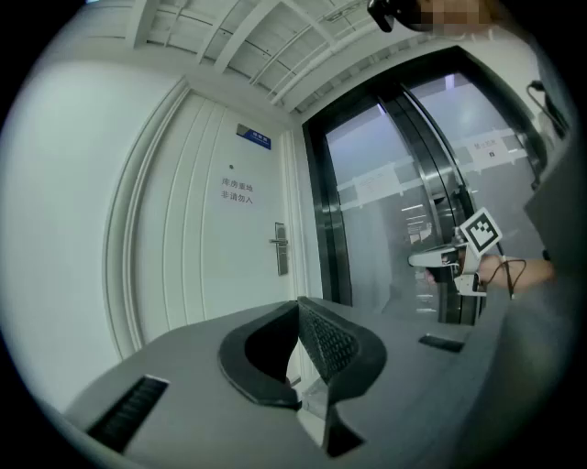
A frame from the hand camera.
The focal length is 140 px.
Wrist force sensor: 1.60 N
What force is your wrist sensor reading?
1.60 N
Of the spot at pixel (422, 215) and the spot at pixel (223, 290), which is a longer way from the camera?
spot at pixel (422, 215)
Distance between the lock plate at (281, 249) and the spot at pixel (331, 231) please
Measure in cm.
51.3
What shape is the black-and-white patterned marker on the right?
Square
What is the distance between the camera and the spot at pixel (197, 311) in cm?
47.9
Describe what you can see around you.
You are facing a white door with a small blue sign and some printed text on it, next to dark-framed glass doors. On the right, a person's hand holds a white device with a black-and-white square marker on it. Your black gripper fingers are in the foreground, and white beams and pipes run across the ceiling.
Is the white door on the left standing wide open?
No, the white door is closed.
